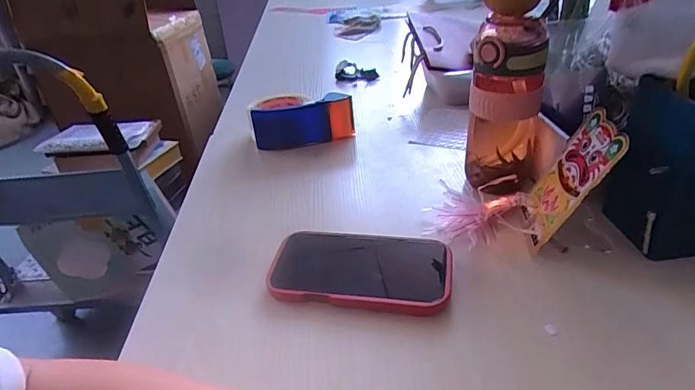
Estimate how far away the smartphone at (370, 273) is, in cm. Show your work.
Edges: (271, 263), (452, 281)
Actual size parallel to the image plane ≈ 17.1 cm
Apparent size = √((452 - 271)² + (281 - 263)²) = 182 px
Focal length ≈ 440 px
Depth = focal length · actual size / apparent size = 440 · 17.1 / 182 = 41.3 cm
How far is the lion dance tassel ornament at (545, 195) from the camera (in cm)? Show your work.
Edges: (424, 233), (627, 135)
Actual size parallel to the image plane ≈ 22.0 cm
Apparent size = √((627 - 424)² + (233 - 135)²) = 225 px
Depth = focal length · actual size / apparent size = 440 · 22.0 / 225 = 43.0 cm
